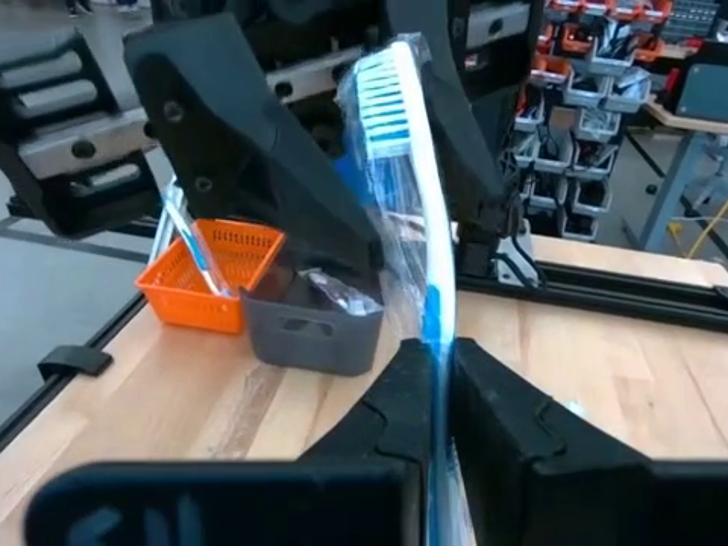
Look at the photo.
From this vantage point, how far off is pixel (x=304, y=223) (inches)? 4.9
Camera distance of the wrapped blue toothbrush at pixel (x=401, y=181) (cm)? 11.9
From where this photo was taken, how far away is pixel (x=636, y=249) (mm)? 2485
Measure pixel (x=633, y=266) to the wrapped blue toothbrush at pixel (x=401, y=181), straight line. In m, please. 0.676
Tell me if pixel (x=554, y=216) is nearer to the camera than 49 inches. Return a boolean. False
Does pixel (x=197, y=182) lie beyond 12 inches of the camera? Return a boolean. False
